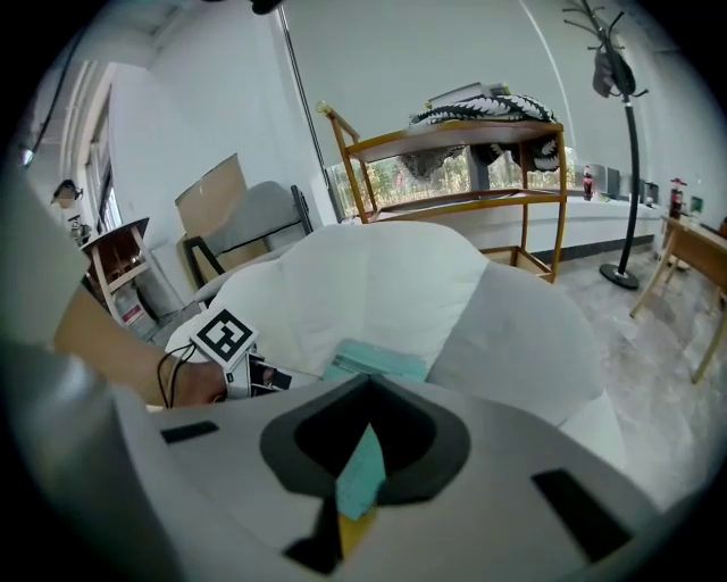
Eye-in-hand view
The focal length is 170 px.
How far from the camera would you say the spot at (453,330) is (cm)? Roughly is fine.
27 cm
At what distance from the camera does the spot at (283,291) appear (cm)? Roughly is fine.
38 cm
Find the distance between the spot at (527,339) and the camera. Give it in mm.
173 mm
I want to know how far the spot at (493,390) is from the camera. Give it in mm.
179 mm
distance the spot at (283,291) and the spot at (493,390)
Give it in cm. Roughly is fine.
43 cm
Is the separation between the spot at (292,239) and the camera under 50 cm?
no
